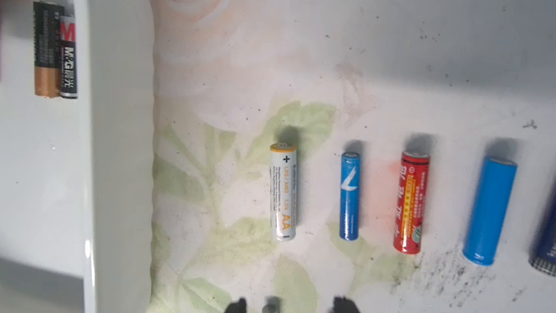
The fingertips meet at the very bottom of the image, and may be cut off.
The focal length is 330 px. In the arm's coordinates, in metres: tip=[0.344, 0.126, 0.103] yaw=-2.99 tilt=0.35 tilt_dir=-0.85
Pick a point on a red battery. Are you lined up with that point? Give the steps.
Red battery: at (413, 171)
Spot straight below the gripper: (314, 192)
Offset right in the image ~ 0.048 m
Offset up in the image ~ 0.019 m
Image right, in the arm's axes = (cos(yaw), sin(yaw)) = (cos(-2.99), sin(-2.99)) = (-0.989, -0.151)
Image up, in the arm's axes = (-sin(yaw), cos(yaw)) = (0.151, -0.989)
Move = offset right * image right + offset up * image up = 0.048 * (-0.989, -0.151) + 0.019 * (0.151, -0.989) = (-0.045, -0.026) m
Goal = tip + move = (0.344, 0.126) + (-0.045, -0.026) = (0.299, 0.100) m
Length of the move = sqrt((-0.045)**2 + (-0.026)**2) = 0.052 m
Lined up (within 0.02 m)? 0.052 >= 0.02, so no
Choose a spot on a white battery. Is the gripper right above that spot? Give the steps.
White battery: at (282, 150)
Spot straight below the gripper: (314, 192)
Offset right in the image ~ -0.015 m
Offset up in the image ~ 0.025 m
Image right, in the arm's axes = (cos(yaw), sin(yaw)) = (cos(-2.99), sin(-2.99)) = (-0.989, -0.151)
Image up, in the arm's axes = (-sin(yaw), cos(yaw)) = (0.151, -0.989)
Move = offset right * image right + offset up * image up = -0.015 * (-0.989, -0.151) + 0.025 * (0.151, -0.989) = (0.019, -0.022) m
Goal = tip + move = (0.344, 0.126) + (0.019, -0.022) = (0.363, 0.104) m
Length of the move = sqrt(0.019**2 + (-0.022)**2) = 0.029 m
Lined up (within 0.02 m)? 0.029 >= 0.02, so no
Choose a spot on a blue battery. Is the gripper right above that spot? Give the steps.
Blue battery: at (498, 171)
Spot straight below the gripper: (314, 192)
Offset right in the image ~ 0.086 m
Offset up in the image ~ 0.021 m
Image right, in the arm's axes = (cos(yaw), sin(yaw)) = (cos(-2.99), sin(-2.99)) = (-0.989, -0.151)
Image up, in the arm's axes = (-sin(yaw), cos(yaw)) = (0.151, -0.989)
Move = offset right * image right + offset up * image up = 0.086 * (-0.989, -0.151) + 0.021 * (0.151, -0.989) = (-0.082, -0.034) m
Goal = tip + move = (0.344, 0.126) + (-0.082, -0.034) = (0.262, 0.092) m
Length of the move = sqrt((-0.082)**2 + (-0.034)**2) = 0.089 m
Lined up (within 0.02 m)? 0.089 >= 0.02, so no
